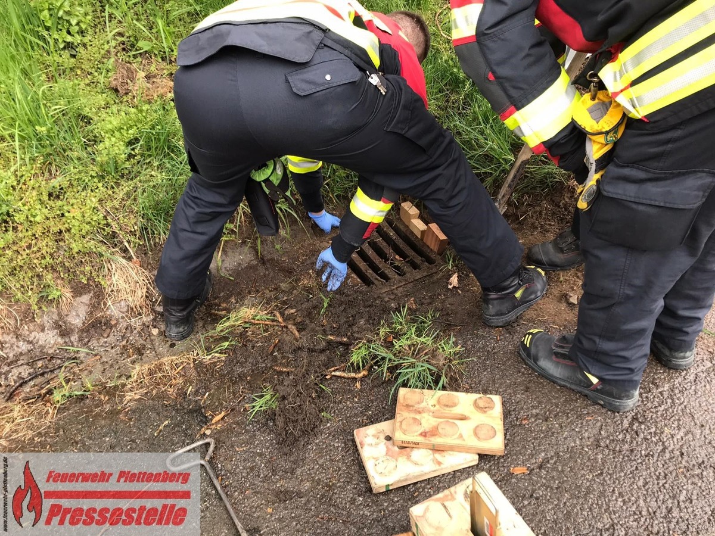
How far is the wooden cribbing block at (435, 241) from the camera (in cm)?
275.8
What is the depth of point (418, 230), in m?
2.86
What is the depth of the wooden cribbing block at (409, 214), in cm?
293.4
